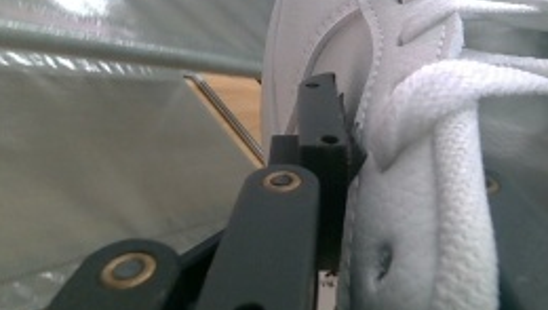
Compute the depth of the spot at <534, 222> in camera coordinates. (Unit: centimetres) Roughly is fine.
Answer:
7 centimetres
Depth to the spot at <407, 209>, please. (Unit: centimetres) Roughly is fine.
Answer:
7 centimetres
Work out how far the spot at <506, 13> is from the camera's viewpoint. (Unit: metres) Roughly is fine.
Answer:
0.09 metres
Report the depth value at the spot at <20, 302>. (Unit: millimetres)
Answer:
300 millimetres
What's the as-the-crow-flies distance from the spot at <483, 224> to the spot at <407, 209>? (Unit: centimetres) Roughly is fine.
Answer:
1 centimetre
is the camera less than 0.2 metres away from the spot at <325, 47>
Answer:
yes
